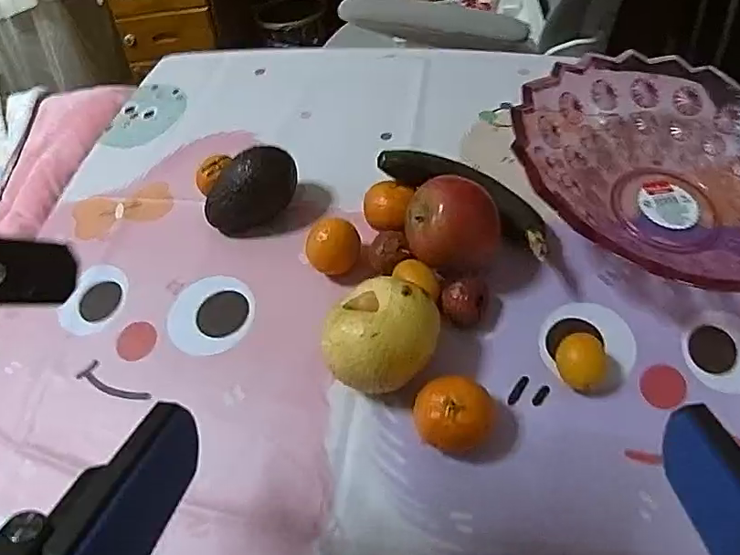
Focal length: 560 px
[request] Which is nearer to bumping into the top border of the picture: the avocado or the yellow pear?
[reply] The avocado
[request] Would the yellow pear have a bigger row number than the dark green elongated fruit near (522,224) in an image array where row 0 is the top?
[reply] Yes
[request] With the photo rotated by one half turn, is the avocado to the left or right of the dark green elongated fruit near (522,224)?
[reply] Right
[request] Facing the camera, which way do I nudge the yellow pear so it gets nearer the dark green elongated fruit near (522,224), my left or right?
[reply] Left
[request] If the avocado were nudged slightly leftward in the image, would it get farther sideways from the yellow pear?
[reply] Yes
